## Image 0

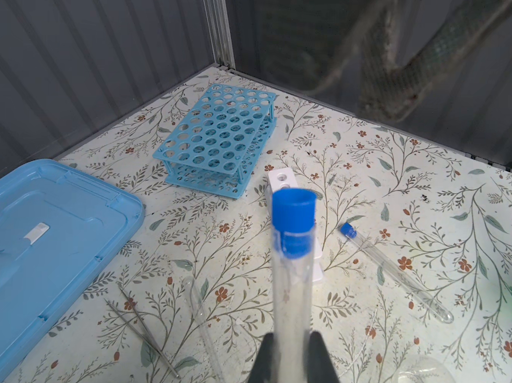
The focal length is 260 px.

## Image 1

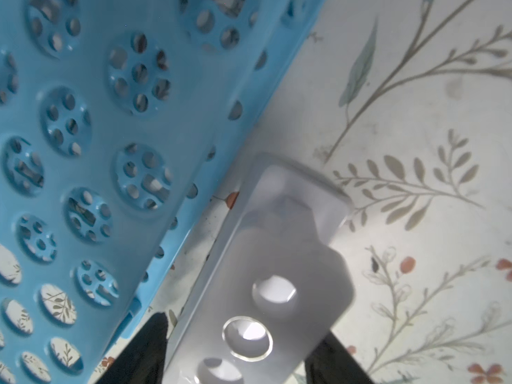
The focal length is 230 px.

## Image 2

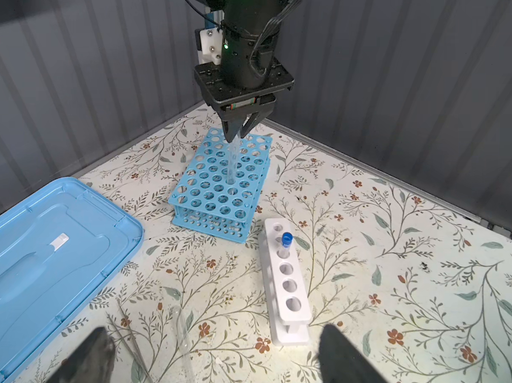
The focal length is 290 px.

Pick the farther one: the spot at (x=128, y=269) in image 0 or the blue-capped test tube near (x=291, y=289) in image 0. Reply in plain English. Looks like the spot at (x=128, y=269) in image 0.
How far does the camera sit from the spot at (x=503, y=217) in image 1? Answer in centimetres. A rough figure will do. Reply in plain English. It's about 10cm away.
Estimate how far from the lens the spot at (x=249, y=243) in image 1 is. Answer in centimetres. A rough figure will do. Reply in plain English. Approximately 7cm.
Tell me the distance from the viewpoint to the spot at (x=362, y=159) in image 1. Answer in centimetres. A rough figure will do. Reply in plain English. I'd say 10cm.
